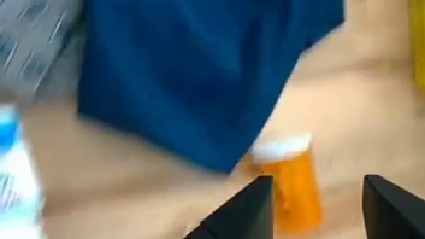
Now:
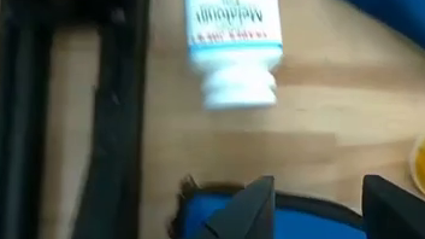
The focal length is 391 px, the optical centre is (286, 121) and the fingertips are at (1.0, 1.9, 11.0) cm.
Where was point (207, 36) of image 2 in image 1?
out of view
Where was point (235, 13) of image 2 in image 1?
out of view
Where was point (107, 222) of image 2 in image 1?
out of view
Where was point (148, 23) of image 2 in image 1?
out of view
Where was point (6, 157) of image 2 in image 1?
out of view
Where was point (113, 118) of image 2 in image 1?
out of view
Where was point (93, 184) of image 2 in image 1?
out of view
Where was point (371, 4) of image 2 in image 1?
[128, 127]
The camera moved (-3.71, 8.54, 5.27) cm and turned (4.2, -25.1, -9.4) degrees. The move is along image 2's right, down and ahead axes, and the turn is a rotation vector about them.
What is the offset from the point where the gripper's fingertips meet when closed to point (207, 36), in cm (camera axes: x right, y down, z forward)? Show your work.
Same point in image 1: out of view, so can't triangulate
Depth by eye ≈ 19.3 cm
Right of the camera = (x − centre x) × depth / focal length = (207 − 286) × 19.3 / 391 = -3.9 cm
Down from the camera = (y − centre y) × depth / focal length = (36 − 121) × 19.3 / 391 = -4.2 cm
From the fingertips = (right, down, depth) − fingertips = (-3.9, -4.2, 19.3) − (1.0, 1.9, 11.0) = (-4.9, -6.1, 8.3) cm
Would the fingertips close on that exact spot? no
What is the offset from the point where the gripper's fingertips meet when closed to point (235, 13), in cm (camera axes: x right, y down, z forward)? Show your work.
Same point in image 1: out of view, so can't triangulate
Depth by eye ≈ 19.5 cm
Right of the camera = (x − centre x) × depth / focal length = (235 − 286) × 19.5 / 391 = -2.5 cm
Down from the camera = (y − centre y) × depth / focal length = (13 − 121) × 19.5 / 391 = -5.4 cm
From the fingertips = (right, down, depth) − fingertips = (-2.5, -5.4, 19.5) − (1.0, 1.9, 11.0) = (-3.5, -7.3, 8.5) cm
Would the fingertips close on that exact spot? no
